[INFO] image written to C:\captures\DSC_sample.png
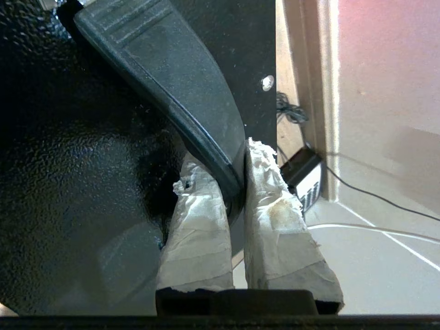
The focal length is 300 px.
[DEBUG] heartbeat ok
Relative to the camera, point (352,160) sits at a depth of 60.8 cm.
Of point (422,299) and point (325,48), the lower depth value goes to point (325,48).
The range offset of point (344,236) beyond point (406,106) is 36.2 cm.
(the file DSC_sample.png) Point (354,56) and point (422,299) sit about 56.4 cm from each other.
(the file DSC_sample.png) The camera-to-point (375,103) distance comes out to 45.3 cm.
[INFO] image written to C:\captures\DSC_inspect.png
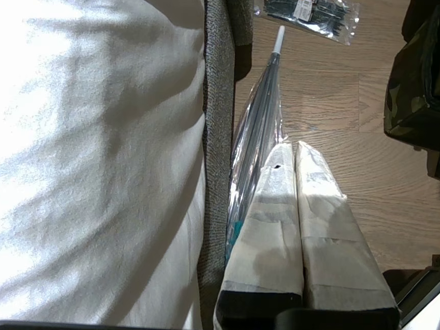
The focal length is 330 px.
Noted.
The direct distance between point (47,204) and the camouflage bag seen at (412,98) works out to 60.8 cm.
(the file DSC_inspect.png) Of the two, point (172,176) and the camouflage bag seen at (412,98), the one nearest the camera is point (172,176).
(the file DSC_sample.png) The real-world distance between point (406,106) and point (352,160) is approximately 20.2 cm.
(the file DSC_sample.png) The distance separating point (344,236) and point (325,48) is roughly 52.6 cm.
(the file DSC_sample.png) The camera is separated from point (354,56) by 41.8 cm.
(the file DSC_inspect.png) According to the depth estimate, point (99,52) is 17.6 cm from the camera.
